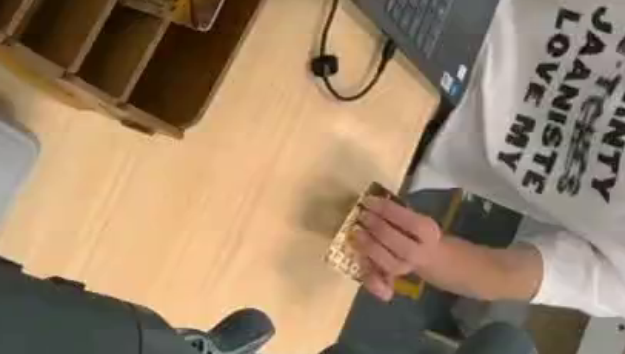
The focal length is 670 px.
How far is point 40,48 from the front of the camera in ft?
0.980

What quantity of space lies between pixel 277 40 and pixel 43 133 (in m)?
0.203

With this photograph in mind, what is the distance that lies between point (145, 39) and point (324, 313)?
44.2cm

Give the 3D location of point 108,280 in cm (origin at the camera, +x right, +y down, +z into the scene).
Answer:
(-14.0, 7.2, 46.3)

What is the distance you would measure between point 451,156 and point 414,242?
1.346 feet

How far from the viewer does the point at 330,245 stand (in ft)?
2.173

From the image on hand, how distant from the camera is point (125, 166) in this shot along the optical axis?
0.448 m

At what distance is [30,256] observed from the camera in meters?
0.412

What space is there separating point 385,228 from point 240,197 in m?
0.167

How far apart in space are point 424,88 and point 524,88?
297 mm

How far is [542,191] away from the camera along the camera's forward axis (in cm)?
93.2

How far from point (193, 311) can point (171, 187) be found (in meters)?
0.113

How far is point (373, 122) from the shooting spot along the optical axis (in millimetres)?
667

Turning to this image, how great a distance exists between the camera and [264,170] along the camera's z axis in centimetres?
55.8

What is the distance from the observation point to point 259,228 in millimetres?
573

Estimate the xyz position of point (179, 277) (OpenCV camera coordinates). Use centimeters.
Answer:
(-10.2, 7.8, 51.4)

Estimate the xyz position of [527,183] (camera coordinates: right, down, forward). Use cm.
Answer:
(31.0, 1.0, 95.1)

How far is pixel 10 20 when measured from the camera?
27.1cm
